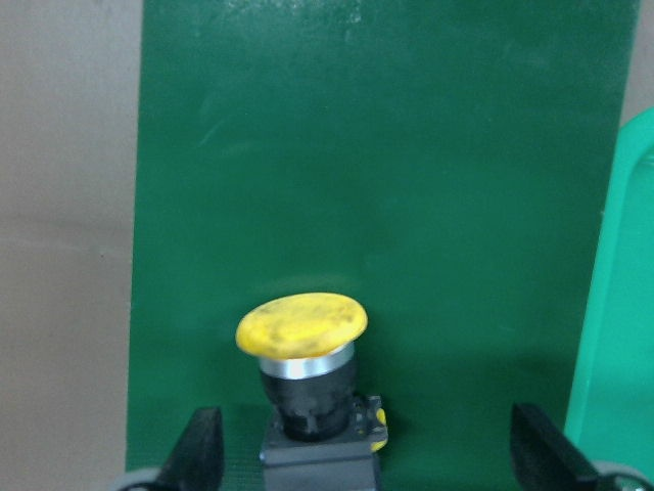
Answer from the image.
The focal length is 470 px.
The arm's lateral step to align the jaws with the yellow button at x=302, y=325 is 2.0 centimetres left.
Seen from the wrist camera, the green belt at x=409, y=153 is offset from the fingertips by 1.3 centimetres right.
